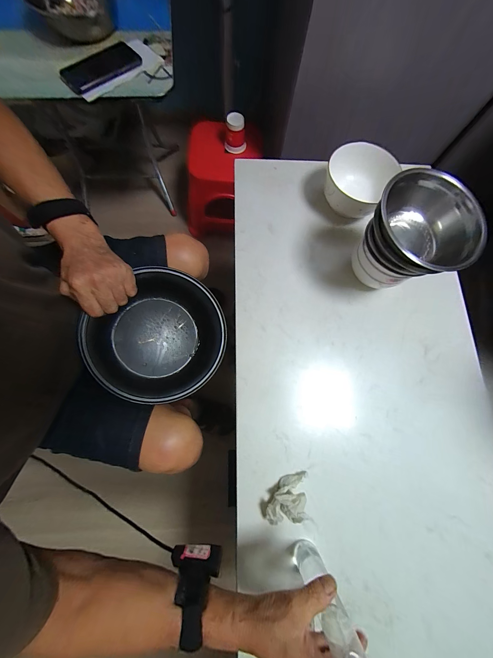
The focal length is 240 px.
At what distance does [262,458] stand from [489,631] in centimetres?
42.8

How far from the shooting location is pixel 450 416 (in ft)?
1.503

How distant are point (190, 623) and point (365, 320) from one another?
51.1 cm

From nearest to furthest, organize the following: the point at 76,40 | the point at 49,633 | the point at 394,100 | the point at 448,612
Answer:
the point at 49,633 → the point at 448,612 → the point at 76,40 → the point at 394,100

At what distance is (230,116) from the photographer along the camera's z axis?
700 millimetres

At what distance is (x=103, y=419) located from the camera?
1.288 feet

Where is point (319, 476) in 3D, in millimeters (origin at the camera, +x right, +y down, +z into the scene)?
(129, 262, 424)

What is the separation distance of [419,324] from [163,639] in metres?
0.610

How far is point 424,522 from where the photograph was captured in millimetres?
406

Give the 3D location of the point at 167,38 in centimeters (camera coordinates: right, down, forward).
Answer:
(-17.6, -64.4, 53.0)

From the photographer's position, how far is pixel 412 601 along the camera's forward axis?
383 millimetres

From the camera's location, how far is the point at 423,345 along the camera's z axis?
0.483 meters

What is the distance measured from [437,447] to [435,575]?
0.639 feet

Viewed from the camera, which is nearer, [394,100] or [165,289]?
[165,289]

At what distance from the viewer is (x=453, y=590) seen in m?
0.383

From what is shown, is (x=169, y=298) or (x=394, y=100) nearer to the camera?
(x=169, y=298)

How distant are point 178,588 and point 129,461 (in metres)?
0.179

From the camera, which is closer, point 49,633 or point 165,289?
point 49,633

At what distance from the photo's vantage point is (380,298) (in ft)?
1.655

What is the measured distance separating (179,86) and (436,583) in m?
1.463

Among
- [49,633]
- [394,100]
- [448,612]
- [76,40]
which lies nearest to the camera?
[49,633]

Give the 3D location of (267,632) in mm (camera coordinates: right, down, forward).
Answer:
(23, 330, 260)

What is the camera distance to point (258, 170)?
55.8 centimetres
